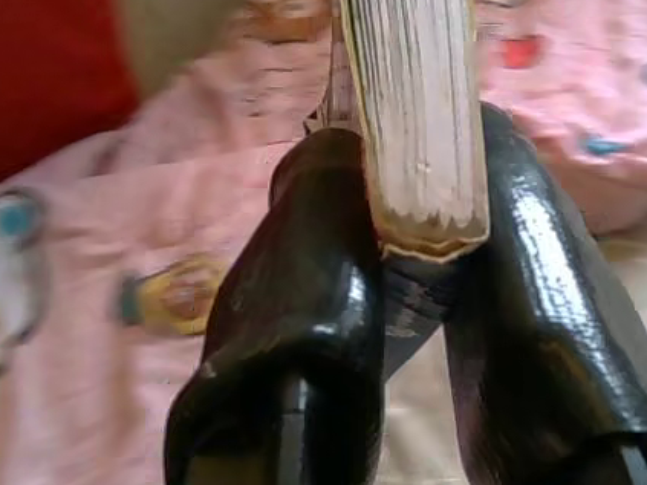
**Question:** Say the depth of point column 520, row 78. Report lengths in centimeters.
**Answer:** 63.7

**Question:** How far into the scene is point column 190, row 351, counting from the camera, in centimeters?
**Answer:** 47.0

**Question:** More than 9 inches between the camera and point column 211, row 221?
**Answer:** Yes.

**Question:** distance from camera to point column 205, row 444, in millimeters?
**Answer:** 76

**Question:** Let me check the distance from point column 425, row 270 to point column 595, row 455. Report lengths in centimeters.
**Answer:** 3.2

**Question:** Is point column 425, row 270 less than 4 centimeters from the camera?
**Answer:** No.

